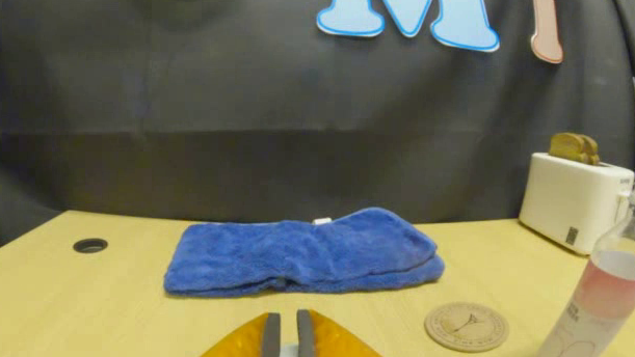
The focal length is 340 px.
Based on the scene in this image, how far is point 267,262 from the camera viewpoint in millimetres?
378

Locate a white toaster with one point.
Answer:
[575,198]

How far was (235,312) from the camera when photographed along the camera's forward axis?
0.324 m

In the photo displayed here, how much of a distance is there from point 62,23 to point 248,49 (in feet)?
1.227

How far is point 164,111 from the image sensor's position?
20.33 inches

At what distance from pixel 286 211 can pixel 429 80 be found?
39.0 centimetres

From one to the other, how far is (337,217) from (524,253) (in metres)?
0.360

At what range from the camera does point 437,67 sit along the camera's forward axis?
0.579 m

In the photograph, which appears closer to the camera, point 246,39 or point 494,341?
point 494,341

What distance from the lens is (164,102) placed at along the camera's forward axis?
1.682 ft

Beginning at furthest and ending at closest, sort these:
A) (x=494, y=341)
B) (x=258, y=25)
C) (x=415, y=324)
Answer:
(x=258, y=25)
(x=415, y=324)
(x=494, y=341)

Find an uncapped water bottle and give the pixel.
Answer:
(597, 293)

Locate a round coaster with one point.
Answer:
(466, 327)

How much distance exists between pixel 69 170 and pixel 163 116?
23.8 centimetres

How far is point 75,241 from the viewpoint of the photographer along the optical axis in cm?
43.1

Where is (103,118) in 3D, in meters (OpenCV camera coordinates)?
(-0.378, -0.120, 0.494)

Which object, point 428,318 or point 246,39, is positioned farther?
point 246,39

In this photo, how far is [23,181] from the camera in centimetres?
48.3

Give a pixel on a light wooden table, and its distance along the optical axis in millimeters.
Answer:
(35, 316), 230 millimeters

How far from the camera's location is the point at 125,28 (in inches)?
18.09

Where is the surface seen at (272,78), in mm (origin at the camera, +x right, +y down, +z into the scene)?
(-74, -194, 540)

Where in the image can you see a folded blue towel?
(302, 252)
